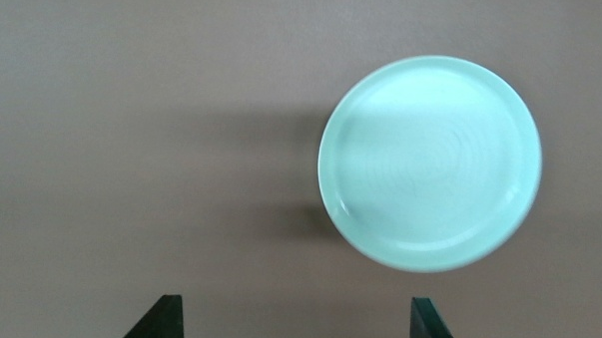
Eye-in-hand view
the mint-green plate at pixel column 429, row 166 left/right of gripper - Right
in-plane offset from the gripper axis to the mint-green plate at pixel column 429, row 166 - 10.4 centimetres to the right, 4.1 centimetres up
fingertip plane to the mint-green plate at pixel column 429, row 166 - 17.8 centimetres
